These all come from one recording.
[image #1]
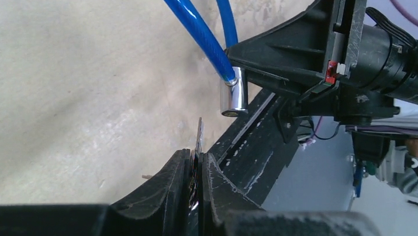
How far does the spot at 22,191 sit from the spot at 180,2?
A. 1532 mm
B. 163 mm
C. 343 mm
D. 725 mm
B. 163 mm
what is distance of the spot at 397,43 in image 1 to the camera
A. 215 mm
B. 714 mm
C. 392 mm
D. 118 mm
A. 215 mm
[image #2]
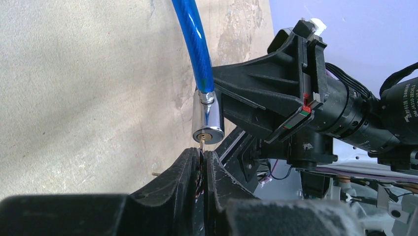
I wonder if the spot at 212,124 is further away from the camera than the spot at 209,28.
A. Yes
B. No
B. No
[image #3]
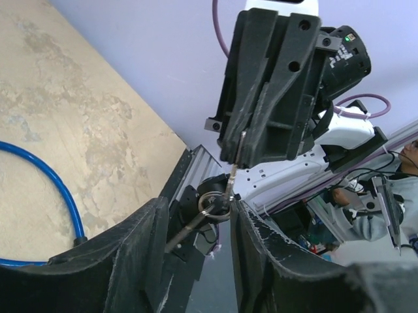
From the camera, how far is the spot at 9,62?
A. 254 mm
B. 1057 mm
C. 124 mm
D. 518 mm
D. 518 mm
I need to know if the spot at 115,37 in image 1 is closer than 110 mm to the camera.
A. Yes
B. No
B. No
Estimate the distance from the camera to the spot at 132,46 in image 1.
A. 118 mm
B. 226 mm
B. 226 mm
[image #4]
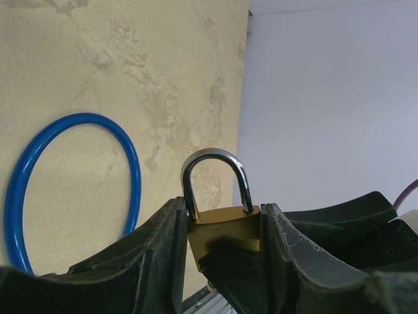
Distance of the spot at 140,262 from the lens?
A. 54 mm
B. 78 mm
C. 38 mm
B. 78 mm
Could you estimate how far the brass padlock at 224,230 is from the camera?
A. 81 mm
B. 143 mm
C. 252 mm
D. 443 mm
B. 143 mm
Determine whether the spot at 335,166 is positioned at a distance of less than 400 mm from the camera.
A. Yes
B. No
B. No
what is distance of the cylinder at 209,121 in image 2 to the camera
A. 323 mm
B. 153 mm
B. 153 mm
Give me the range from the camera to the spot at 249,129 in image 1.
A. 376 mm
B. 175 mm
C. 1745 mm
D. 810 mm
A. 376 mm
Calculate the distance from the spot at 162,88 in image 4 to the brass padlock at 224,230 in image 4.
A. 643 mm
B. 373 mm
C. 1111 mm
B. 373 mm
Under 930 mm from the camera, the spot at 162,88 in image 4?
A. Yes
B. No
A. Yes
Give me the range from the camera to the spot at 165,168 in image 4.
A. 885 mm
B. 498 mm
B. 498 mm
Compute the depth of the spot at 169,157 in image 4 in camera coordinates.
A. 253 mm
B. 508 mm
B. 508 mm
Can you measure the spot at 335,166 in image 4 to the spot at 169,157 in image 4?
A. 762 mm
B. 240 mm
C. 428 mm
C. 428 mm
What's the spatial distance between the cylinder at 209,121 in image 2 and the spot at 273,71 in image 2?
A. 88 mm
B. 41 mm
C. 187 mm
A. 88 mm
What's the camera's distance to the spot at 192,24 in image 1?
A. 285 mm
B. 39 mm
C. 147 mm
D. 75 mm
C. 147 mm
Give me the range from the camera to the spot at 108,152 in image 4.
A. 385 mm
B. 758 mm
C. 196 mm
A. 385 mm
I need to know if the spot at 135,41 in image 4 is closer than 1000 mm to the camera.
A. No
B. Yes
B. Yes
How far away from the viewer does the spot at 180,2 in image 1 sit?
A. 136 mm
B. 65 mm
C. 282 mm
A. 136 mm
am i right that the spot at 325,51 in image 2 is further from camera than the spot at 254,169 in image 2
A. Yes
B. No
A. Yes
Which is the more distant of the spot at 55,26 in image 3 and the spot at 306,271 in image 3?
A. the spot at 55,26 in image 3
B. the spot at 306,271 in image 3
A. the spot at 55,26 in image 3
